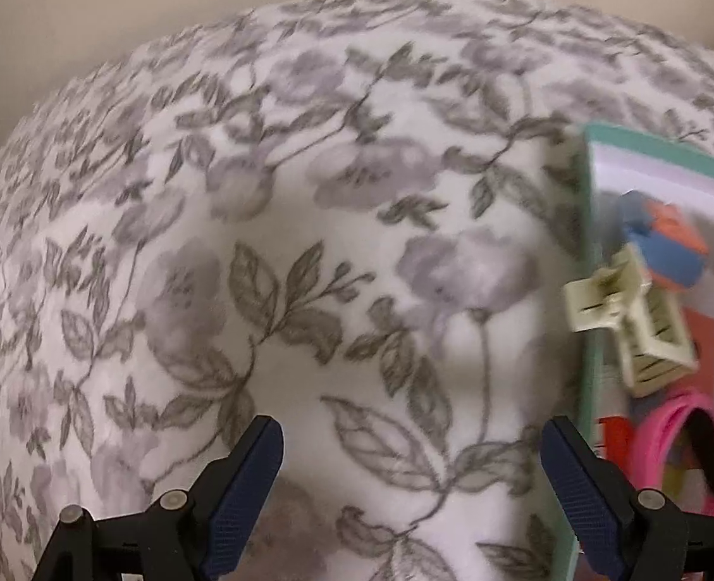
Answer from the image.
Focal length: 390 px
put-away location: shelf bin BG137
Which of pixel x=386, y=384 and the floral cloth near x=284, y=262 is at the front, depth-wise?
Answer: Pixel x=386, y=384.
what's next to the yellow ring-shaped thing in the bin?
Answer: the ring-shaped thing is pink, not yellow.
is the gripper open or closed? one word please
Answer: open
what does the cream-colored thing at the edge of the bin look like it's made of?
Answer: it looks like it's made of plastic.
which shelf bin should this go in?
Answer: bin BG137
